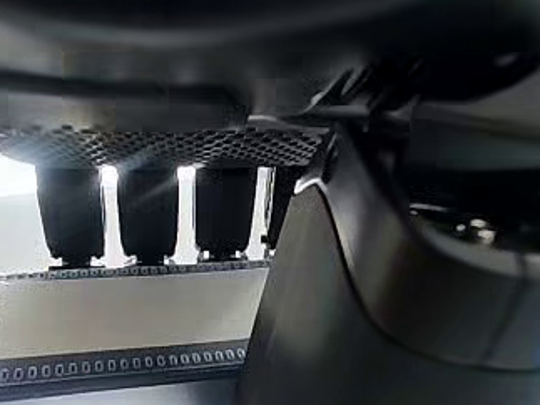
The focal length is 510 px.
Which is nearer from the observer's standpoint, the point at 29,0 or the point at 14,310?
the point at 29,0

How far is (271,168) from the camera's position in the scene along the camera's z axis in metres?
0.104

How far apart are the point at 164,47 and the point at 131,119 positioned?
1.4 cm

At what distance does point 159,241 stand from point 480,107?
0.295 ft

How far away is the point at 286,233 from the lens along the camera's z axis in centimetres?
6.9

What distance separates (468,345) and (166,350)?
2.33 inches

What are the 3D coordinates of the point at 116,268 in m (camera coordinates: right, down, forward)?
(-0.035, 0.015, 0.110)

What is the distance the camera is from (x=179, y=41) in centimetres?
5.0

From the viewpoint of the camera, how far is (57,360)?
91mm

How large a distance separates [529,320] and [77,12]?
5.3 cm

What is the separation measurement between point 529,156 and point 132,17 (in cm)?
4.3

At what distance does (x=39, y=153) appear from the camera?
94mm

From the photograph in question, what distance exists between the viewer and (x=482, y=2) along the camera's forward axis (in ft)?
0.165

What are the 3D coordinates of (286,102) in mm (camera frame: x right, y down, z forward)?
(2, -11, 61)

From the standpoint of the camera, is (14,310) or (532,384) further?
(14,310)

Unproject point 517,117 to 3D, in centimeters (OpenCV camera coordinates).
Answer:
(2.4, -0.8, 5.5)

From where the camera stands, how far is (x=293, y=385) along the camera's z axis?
0.066 m

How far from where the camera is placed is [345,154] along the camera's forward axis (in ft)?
0.194

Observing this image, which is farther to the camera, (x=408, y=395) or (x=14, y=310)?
(x=14, y=310)

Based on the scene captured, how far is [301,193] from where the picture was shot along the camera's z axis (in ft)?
0.222
